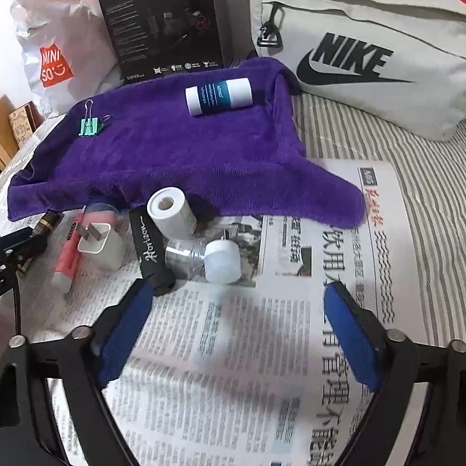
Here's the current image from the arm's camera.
Quick check: width of the white cap?
Answer:
0.9 inches
i need the depth for the white plug adapter
Answer:
6.2 inches
What is the maximum extent of the white paper roll?
Answer:
1.7 inches
At what distance from the camera does the white cap appear?
Answer:
5.9 inches
